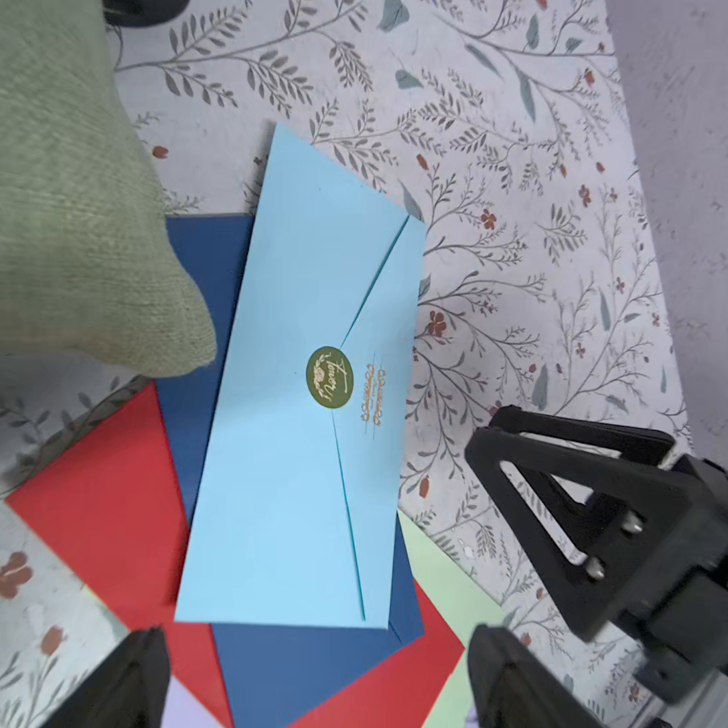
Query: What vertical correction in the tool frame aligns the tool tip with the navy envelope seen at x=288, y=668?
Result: 112 mm down.
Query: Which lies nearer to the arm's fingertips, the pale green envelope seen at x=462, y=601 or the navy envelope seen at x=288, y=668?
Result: The navy envelope.
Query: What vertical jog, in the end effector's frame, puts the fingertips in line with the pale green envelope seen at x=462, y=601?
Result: 132 mm down.
